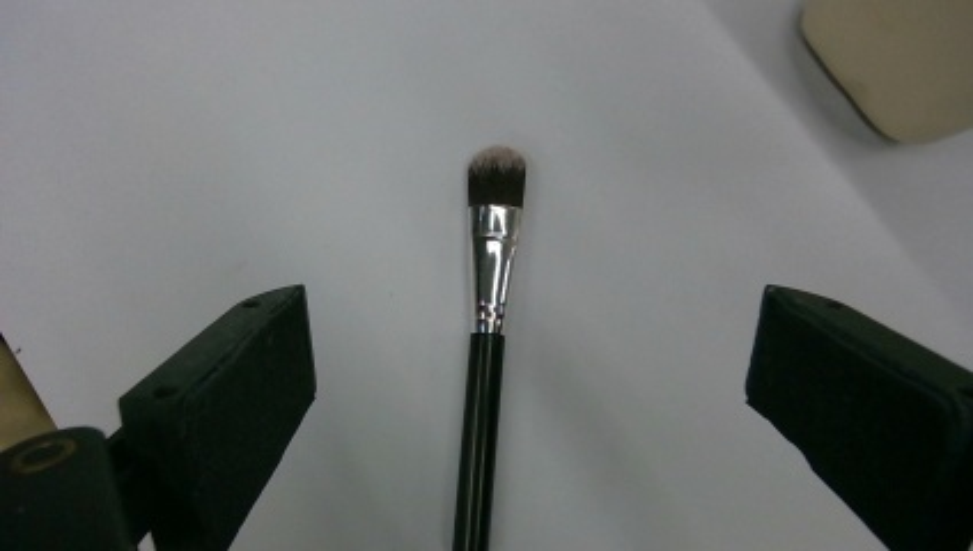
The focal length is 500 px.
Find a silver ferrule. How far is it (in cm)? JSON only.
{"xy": [494, 219], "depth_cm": 17.6}
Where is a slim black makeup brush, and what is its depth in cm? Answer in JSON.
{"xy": [499, 166], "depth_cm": 17.9}
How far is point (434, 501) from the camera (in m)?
0.17
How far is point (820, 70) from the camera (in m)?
0.21
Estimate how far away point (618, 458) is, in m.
0.17
